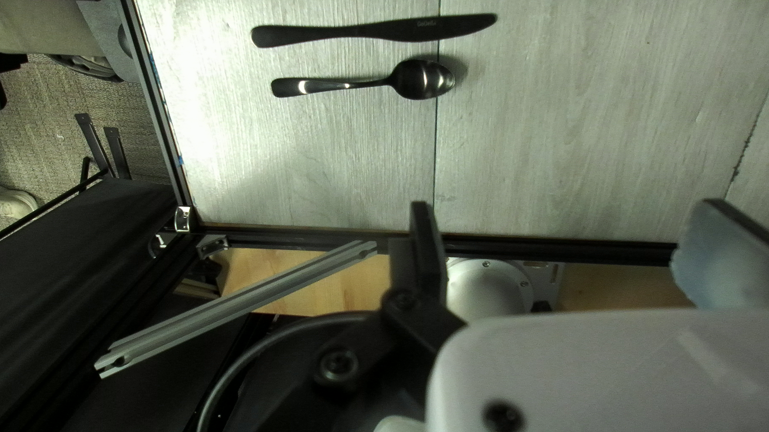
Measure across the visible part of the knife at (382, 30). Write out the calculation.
Actual span: about 23.7 cm
Edges: (252, 38), (490, 25)
Span in the image = sqrt((490 - 252)^2 + (38 - 25)^2) = 238 px
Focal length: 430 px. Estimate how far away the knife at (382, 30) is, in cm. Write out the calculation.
Depth = focal length * actual span / span in the image = 430 * 23.7 / 238 = 42.8 cm
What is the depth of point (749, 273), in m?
0.120
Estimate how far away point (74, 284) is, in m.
1.111
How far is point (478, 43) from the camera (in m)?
0.416
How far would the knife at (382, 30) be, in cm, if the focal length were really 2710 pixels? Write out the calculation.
Depth = focal length * actual span / span in the image = 2710 * 23.7 / 238 = 269.9 cm
